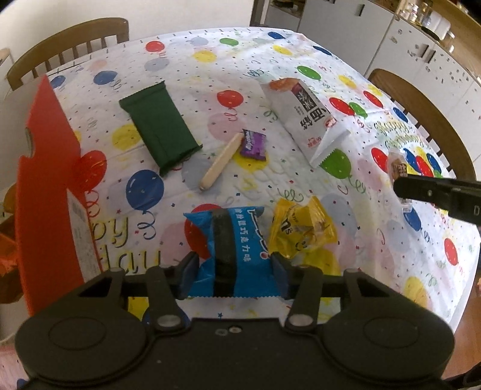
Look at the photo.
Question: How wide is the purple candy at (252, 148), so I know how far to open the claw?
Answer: I'd estimate 0.025 meters.

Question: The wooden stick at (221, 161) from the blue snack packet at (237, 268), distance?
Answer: I'd say 0.115 meters.

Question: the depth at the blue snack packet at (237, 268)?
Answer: 0.132 meters or so.

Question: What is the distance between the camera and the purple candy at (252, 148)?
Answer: Around 0.229 meters.

